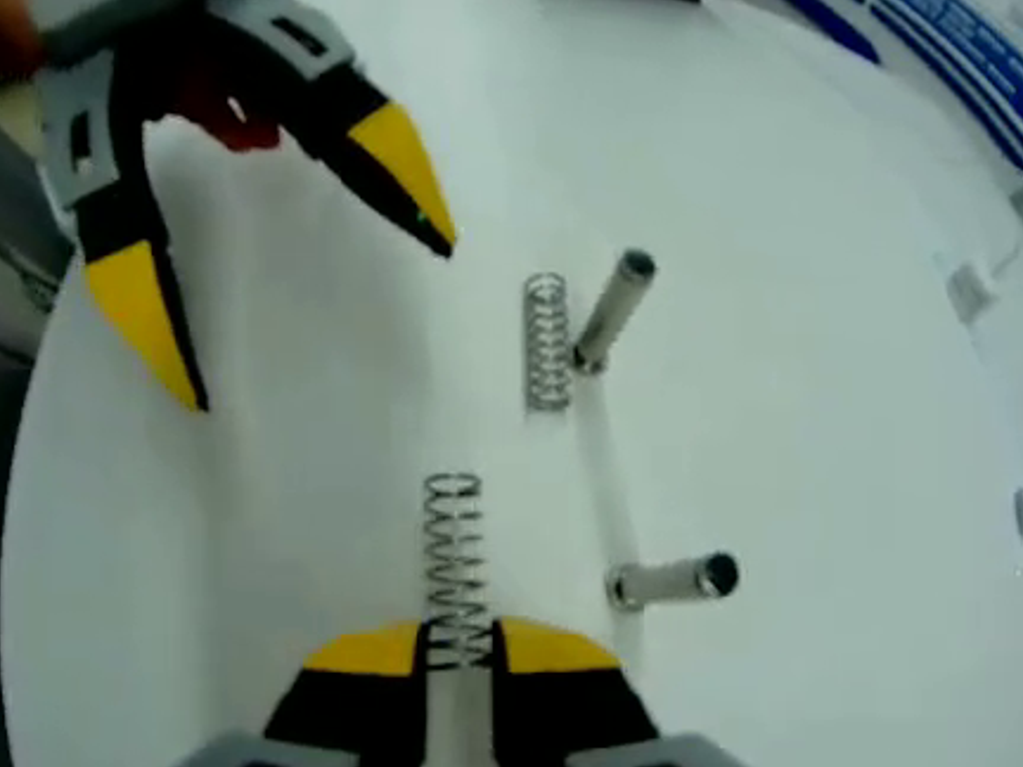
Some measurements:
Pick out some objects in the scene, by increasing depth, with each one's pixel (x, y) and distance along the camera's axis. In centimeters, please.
1. silver metal cylinder: [633, 273], 13.4 cm
2. silver metal cylinder: [628, 588], 14.1 cm

